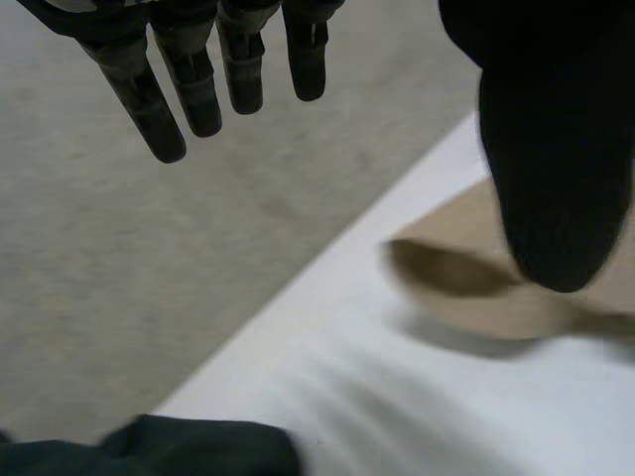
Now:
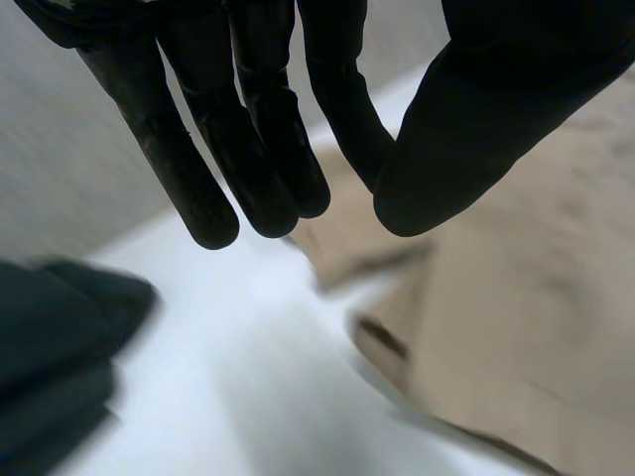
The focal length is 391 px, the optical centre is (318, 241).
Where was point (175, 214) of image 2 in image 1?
[265, 317]
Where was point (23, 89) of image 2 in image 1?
[73, 205]
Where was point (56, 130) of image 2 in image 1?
[113, 245]
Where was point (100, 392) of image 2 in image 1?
out of view
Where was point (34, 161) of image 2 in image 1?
[92, 287]
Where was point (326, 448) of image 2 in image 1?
out of view
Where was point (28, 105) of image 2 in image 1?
[80, 222]
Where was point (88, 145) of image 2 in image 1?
[152, 254]
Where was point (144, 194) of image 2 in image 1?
[223, 301]
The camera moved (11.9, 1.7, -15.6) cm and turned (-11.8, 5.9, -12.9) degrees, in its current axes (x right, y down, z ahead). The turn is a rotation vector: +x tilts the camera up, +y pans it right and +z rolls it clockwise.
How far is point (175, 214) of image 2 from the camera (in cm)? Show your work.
Same point in image 1: (265, 317)
Lens distortion: small
With the camera's turn undone = (265, 317) rotated by (11.8, -5.9, 12.9) degrees = (218, 219)
Disparity in x = 218 - 175 = 43 px
Pixels from centre = 218 - 318 = -100 px
Depth = (focal length × move right - pixels from centre × move ahead) / disparity = (391 × 11.9 - (-100) × (-15.6)) / 43 = (4652.9 - 1560) / 43 = 3092.9 / 43 = 71.9 cm
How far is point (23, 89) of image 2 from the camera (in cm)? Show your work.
Same point in image 1: (73, 205)
Lens distortion: small
With the camera's turn undone = (73, 205) rotated by (11.8, -5.9, 12.9) degrees = (22, 48)
Disparity in y = 48 - 89 = -41 px
Pixels from centre = 48 - 241 = -193 px
Depth = (focal length × move down - pixels from centre × move ahead) / disparity = (391 × 1.7 - (-193) × (-15.6)) / (-41) = (664.7 - 3010.8) / (-41) = -2346.1 / (-41) = 57.2 cm
